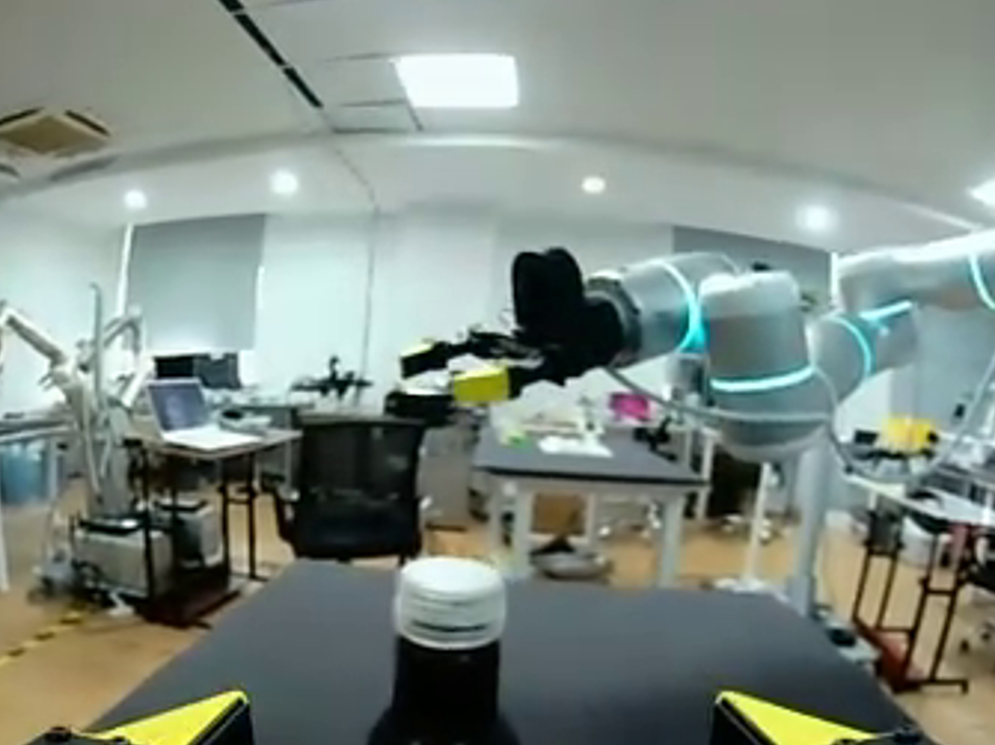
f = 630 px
<question>Does the width of the cap at 452,604 exceed 2 cm? (Y/N)</question>
<answer>Y</answer>
<question>Please report the distance between the lens and the cap at 452,604. Report lengths in cm.</question>
<answer>The z-distance from the camera to the cap at 452,604 is 21.1 cm.</answer>
